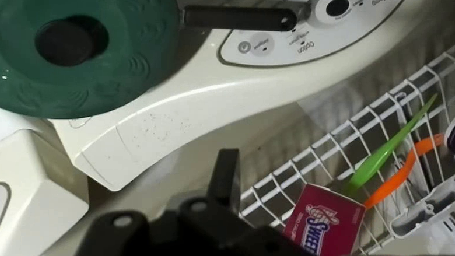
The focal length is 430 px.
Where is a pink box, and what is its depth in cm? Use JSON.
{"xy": [323, 224], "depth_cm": 40.9}
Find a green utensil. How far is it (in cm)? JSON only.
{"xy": [375, 161], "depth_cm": 46.8}
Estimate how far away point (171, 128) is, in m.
0.635
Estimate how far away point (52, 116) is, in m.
0.503
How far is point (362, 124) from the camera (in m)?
0.455
